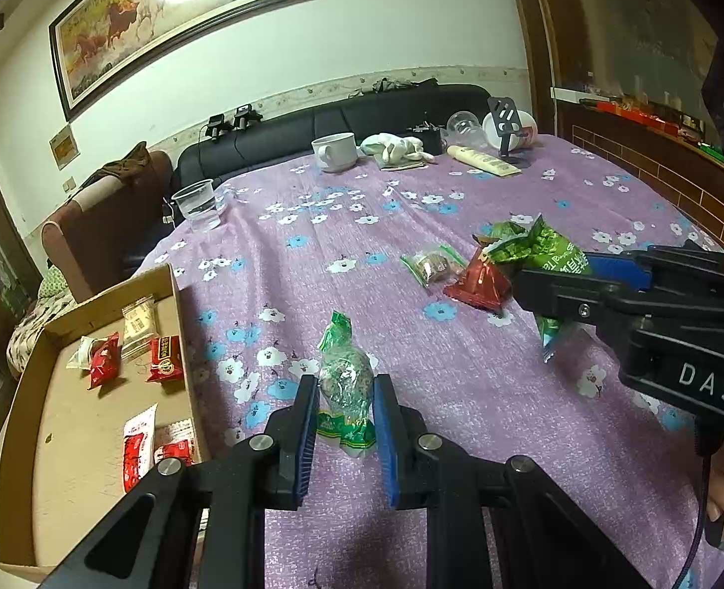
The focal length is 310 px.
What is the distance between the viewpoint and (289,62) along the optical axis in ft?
4.159

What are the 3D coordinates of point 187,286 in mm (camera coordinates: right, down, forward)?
(-190, -10, 298)

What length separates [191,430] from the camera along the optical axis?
0.499ft

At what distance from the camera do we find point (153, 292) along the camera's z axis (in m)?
0.279

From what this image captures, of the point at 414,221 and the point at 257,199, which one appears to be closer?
the point at 414,221

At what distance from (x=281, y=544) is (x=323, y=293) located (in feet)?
0.622

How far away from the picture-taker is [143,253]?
105.3 centimetres

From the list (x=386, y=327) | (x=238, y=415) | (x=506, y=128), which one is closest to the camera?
(x=238, y=415)

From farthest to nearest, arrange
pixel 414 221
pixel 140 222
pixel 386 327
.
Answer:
pixel 140 222 > pixel 414 221 > pixel 386 327

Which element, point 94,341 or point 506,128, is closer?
point 94,341

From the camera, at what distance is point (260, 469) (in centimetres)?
6.6

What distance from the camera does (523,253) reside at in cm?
13.0

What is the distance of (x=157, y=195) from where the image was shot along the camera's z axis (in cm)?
127.2

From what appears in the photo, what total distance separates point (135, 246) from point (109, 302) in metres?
1.165

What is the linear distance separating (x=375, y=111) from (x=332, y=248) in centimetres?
128.9

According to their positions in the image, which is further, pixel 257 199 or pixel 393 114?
pixel 393 114

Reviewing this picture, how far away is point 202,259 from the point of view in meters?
0.341

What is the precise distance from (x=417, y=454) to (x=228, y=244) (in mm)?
357

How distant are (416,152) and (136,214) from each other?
4.390 feet

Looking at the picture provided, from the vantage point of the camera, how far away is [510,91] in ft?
4.513

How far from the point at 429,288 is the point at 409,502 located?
18.6 cm

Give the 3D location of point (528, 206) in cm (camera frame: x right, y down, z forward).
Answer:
(20.4, -10.8, 32.6)

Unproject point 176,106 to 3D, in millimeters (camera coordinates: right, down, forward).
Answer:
(-1043, -1100, 1287)
